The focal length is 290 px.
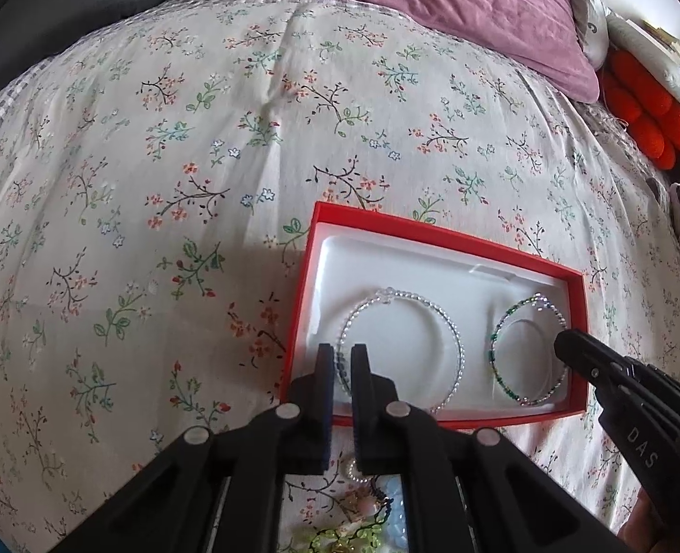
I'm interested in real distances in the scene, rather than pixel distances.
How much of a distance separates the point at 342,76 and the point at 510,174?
0.18m

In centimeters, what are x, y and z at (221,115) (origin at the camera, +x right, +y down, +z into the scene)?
(-9.9, -13.5, 20.6)

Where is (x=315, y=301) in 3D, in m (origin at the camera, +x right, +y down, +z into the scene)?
(-0.011, 0.011, 0.130)

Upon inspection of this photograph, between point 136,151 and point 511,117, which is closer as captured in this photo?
point 136,151

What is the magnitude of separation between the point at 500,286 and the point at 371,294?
8.0cm

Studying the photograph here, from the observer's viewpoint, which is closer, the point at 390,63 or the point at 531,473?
the point at 531,473

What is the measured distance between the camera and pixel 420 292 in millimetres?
144

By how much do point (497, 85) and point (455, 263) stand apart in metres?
0.28

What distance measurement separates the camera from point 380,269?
142 mm

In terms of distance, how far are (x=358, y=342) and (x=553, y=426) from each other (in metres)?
0.18

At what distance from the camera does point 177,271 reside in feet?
0.52

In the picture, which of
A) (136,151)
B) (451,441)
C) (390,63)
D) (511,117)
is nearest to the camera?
(451,441)

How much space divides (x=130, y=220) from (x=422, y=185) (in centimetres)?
21.5

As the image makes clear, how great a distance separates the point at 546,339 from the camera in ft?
0.49

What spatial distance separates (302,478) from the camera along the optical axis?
13.1cm

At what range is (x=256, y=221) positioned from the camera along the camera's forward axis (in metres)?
0.18

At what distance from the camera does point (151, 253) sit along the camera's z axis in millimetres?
158

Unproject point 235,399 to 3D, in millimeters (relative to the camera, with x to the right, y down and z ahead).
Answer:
(-56, 66, 141)

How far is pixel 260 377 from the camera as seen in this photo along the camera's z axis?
14.9 centimetres

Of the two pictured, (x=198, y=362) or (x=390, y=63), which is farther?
(x=390, y=63)

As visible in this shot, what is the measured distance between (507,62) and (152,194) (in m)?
0.53

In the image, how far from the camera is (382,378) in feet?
0.31

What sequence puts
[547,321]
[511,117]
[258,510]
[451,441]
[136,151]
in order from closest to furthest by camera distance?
1. [258,510]
2. [451,441]
3. [547,321]
4. [136,151]
5. [511,117]
